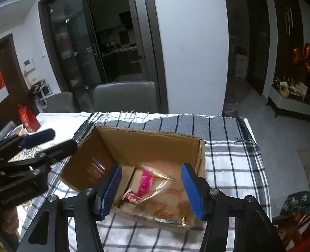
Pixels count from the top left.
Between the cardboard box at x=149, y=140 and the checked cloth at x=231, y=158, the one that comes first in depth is the cardboard box.
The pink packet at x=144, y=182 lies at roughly 29.0 cm from the camera.
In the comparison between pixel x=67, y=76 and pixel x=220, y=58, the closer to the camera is pixel x=220, y=58.
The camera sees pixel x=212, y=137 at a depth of 41.4 cm.
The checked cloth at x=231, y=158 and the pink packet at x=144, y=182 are 25.9 cm apart.
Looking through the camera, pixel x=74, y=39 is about 116.9 cm away.
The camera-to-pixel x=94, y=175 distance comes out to 28.0 cm.
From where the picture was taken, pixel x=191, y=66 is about 109.6 cm away.
